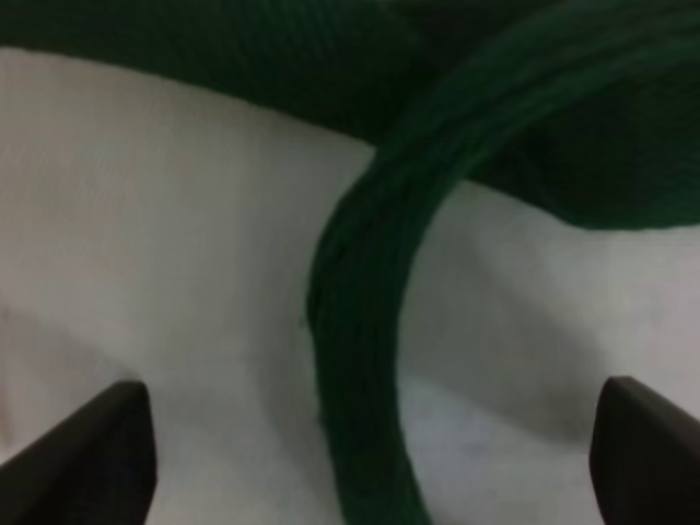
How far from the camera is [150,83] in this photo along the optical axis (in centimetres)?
12.2

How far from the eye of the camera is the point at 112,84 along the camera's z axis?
12.2 cm
